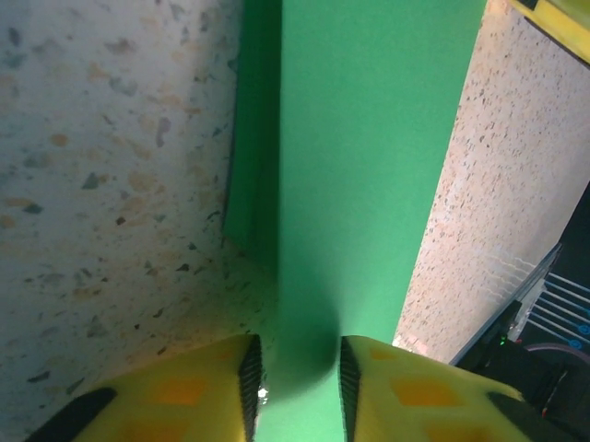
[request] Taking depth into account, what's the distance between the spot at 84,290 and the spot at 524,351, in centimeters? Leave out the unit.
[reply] 47.3
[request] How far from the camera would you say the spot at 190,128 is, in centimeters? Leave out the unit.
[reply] 6.4
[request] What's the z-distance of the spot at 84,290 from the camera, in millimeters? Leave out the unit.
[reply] 63
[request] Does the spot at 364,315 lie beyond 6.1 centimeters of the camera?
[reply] Yep
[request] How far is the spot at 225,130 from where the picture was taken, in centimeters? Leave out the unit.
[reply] 6.9
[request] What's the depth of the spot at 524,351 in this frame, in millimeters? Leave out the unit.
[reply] 404
